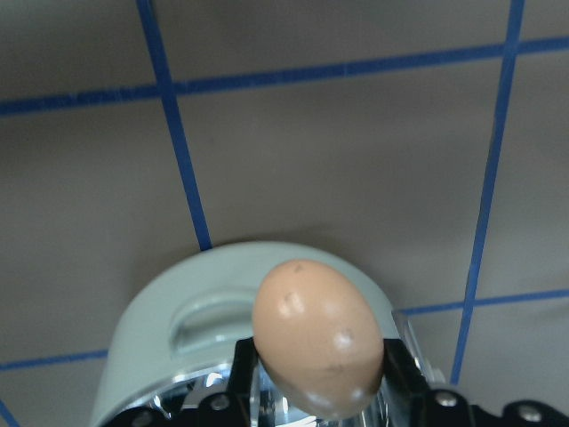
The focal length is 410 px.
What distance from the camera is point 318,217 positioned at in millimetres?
351

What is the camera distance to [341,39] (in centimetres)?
27.3

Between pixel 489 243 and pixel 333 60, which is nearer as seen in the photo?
pixel 333 60

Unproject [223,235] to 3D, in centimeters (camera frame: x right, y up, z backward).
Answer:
(-5.6, -1.9, -35.3)

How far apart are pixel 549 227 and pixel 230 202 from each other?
294mm

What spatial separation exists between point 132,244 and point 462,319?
1.134ft

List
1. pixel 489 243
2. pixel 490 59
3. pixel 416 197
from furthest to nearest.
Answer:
pixel 489 243 > pixel 416 197 > pixel 490 59

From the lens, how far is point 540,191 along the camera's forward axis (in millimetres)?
357

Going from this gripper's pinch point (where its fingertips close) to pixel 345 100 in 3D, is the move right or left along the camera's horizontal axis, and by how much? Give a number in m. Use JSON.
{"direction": "right", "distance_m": 0.029}

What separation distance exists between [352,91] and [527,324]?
1.131 ft

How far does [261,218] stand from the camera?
34.7cm

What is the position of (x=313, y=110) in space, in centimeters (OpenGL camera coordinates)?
(1.8, 7.4, -29.8)

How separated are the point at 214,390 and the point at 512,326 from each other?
0.435m

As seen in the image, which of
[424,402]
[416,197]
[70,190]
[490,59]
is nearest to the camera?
[424,402]

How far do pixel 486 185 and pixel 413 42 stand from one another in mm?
143

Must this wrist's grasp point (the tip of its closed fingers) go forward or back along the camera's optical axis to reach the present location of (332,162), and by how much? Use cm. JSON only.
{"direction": "forward", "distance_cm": 16.2}

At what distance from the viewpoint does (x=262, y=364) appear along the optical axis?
14.5 centimetres

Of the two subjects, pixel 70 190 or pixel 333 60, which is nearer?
pixel 333 60

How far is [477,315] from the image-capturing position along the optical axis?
442 millimetres

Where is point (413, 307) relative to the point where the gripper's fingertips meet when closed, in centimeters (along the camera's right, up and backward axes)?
(11.8, -4.0, -26.6)

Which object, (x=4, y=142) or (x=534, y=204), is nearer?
(x=4, y=142)

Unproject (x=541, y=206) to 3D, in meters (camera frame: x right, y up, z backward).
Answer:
(0.227, 0.005, -0.367)

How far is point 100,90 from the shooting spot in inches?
10.94

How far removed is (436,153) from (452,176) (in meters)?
0.028

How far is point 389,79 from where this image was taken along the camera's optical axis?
0.291 m

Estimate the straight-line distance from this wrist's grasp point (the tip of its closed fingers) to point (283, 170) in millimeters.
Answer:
187

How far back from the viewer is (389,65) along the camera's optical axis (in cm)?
28.5
